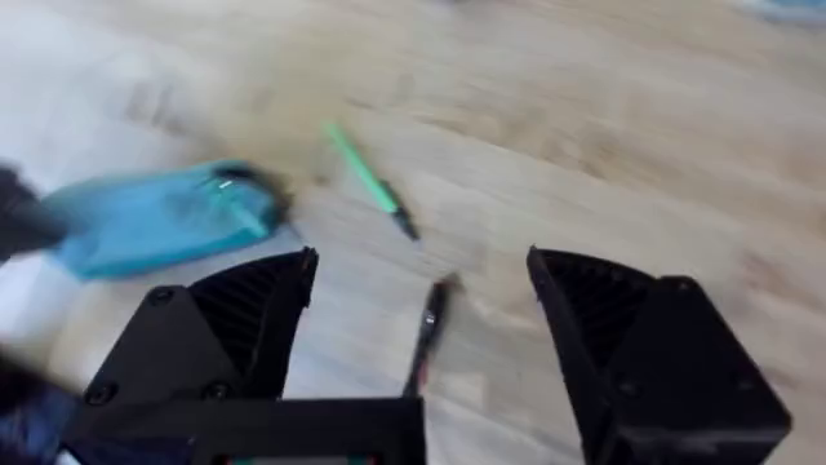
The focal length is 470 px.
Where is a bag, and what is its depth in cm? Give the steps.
Pixel: (154, 221)
Endpoints: (65, 237), (273, 195)
Size in the image = sqrt((273 - 65)^2 + (237 - 195)^2) = 212 px
Physical size: about 18.4 cm
Depth = focal length * physical size / size in the image = 470 * 18.4 / 212 = 40.8 cm
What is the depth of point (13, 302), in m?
0.513
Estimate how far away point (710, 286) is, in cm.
38.6
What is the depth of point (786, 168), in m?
0.388
